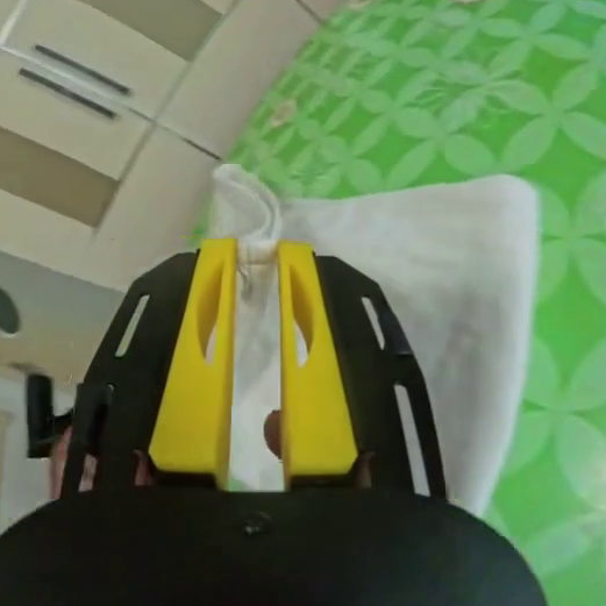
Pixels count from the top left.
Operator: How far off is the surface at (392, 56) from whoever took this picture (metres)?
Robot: ~0.31 m
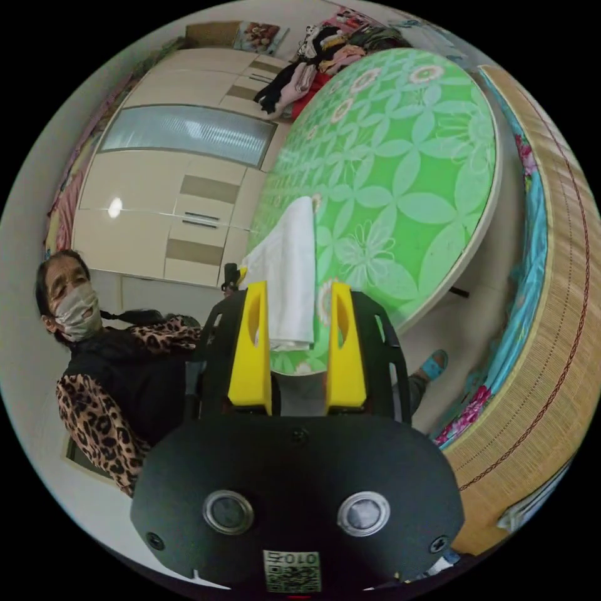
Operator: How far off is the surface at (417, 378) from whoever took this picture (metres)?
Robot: ~0.63 m
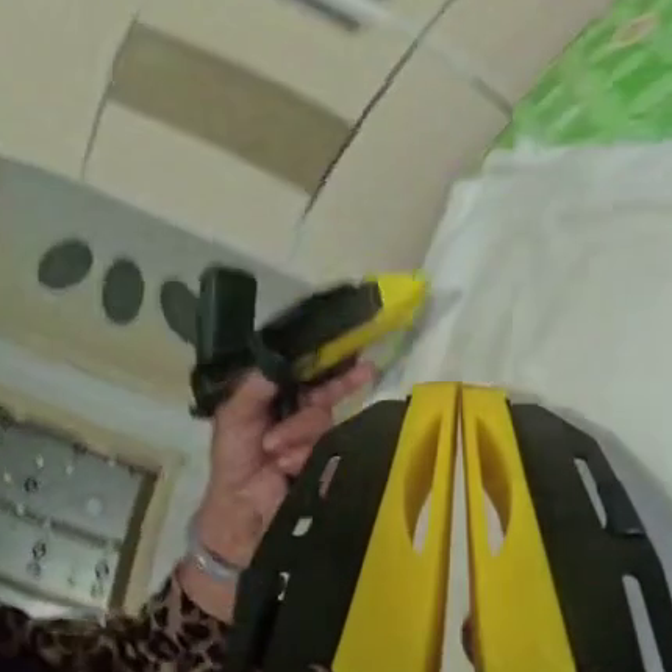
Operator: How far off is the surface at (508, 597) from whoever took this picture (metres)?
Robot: ~0.06 m
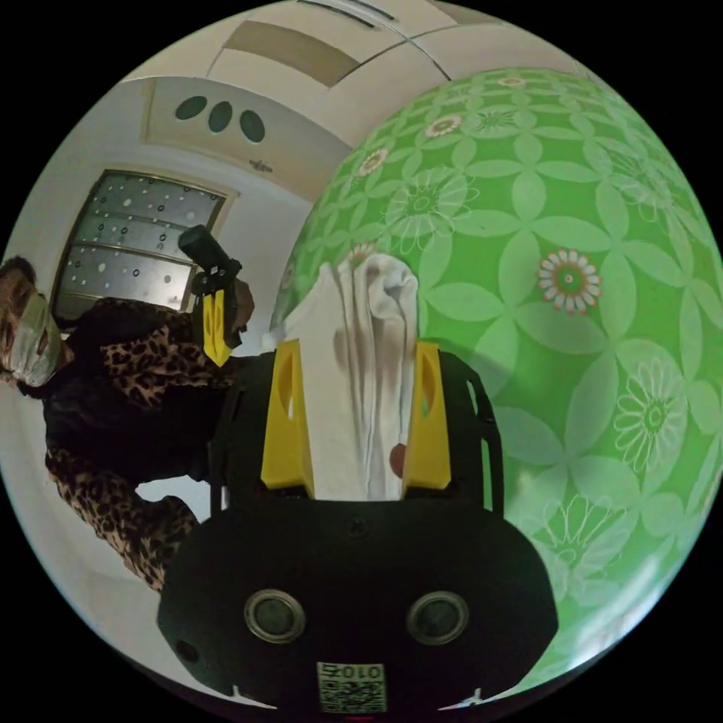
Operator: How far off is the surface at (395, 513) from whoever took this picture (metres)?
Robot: ~0.05 m
